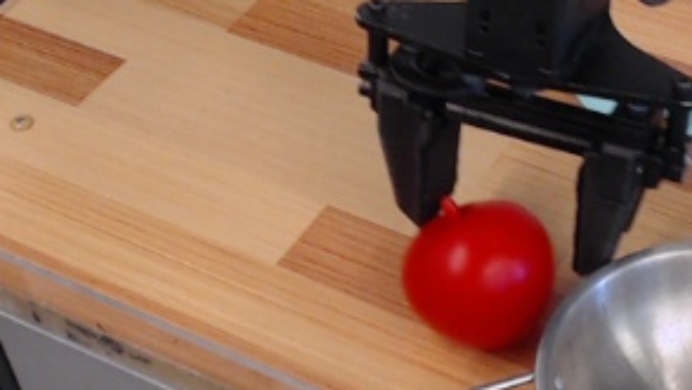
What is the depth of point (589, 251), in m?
0.419
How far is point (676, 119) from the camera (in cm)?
39.1
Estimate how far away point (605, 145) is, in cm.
39.5
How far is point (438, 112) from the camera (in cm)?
42.0
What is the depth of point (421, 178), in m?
0.426
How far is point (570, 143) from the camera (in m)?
0.407
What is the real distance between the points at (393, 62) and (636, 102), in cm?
7.1
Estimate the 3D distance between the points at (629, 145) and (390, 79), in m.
0.072
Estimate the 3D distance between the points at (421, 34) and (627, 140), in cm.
6.5
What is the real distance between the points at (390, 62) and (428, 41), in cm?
2.0
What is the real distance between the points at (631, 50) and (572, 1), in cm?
3.0
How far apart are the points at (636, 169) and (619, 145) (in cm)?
0.8
